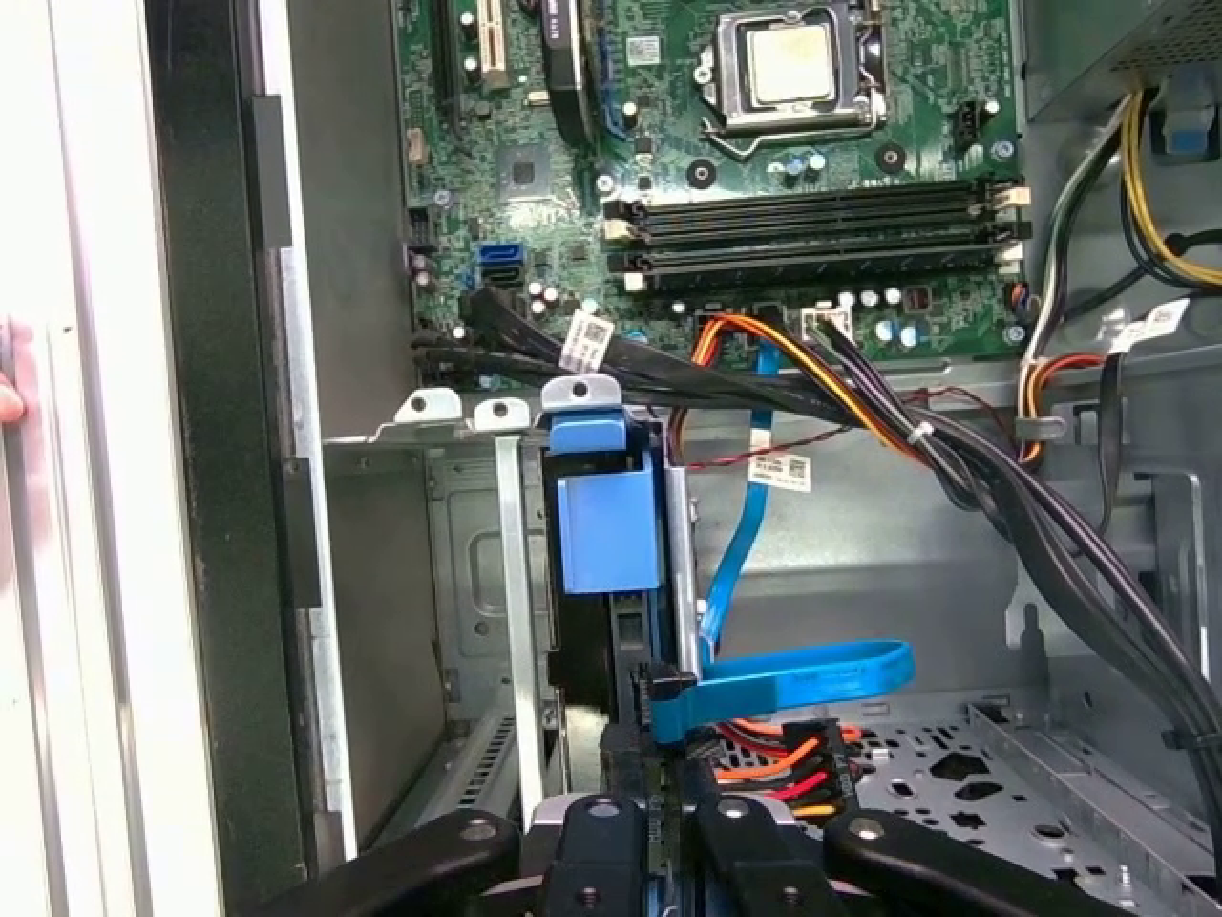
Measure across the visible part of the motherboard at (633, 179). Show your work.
Real size ≈ 24.4 cm
Edges: (405, 179), (1020, 179)
Size in the image = 1020 − 405 = 615 px
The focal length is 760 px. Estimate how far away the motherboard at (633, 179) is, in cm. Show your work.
Depth = focal length × real size ÷ size in the image = 760 × 24.4 ÷ 615 = 30.2 cm
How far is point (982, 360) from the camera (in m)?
0.308
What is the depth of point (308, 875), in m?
0.157
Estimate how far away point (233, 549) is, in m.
0.155
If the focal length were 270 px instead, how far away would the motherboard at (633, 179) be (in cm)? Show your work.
Depth = focal length × real size ÷ size in the image = 270 × 24.4 ÷ 615 = 10.7 cm
